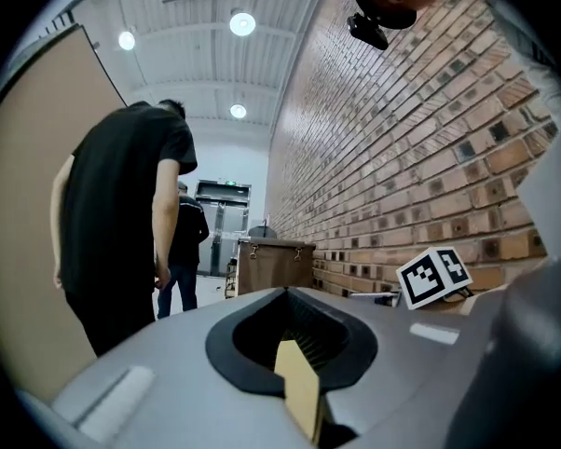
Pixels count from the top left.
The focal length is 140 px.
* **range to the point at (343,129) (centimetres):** 70.5
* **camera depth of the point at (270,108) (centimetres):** 440.3
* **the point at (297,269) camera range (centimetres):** 69.8
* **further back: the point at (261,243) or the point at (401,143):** point at (261,243)
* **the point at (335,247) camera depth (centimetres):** 72.7
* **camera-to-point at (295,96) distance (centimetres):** 195.0
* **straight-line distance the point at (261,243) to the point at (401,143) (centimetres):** 71.1
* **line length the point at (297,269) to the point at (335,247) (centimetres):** 24.0
